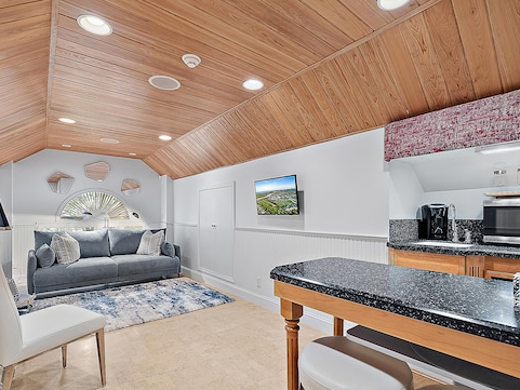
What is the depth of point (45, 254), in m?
4.578
